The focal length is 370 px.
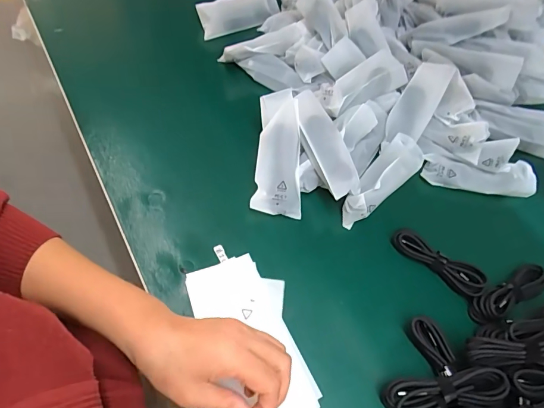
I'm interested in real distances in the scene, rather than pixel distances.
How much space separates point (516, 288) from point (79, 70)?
853 mm

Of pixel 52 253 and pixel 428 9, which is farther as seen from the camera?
pixel 428 9

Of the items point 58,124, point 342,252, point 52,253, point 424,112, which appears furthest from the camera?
point 58,124

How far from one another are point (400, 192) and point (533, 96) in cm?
30.8

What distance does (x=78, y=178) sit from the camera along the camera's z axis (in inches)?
80.76

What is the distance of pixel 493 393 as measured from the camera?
33.9 cm

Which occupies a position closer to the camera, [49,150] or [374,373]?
[374,373]

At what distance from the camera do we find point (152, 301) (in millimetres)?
316

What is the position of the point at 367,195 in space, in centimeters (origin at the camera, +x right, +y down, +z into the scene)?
(11.2, -1.0, 43.2)

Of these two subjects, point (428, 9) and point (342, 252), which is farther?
point (428, 9)

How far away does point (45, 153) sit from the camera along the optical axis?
1.996 m

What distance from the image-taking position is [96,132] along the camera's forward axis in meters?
0.819

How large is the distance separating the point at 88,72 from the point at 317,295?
694 mm

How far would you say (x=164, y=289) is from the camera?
1.252 ft

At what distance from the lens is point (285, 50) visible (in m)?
0.561

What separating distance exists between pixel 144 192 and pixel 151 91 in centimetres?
46.8

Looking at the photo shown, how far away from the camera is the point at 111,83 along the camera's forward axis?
2.633ft

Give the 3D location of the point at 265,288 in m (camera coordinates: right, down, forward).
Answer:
(-0.007, 0.090, 0.392)

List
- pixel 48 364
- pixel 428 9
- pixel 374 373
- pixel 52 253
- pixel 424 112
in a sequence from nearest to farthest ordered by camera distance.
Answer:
pixel 48 364 → pixel 52 253 → pixel 374 373 → pixel 424 112 → pixel 428 9

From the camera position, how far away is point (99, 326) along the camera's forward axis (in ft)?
0.969

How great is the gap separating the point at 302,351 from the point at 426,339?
0.128m

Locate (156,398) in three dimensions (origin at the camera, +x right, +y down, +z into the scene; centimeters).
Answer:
(-12.7, 21.4, 40.5)

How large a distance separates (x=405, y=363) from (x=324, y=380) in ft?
0.289
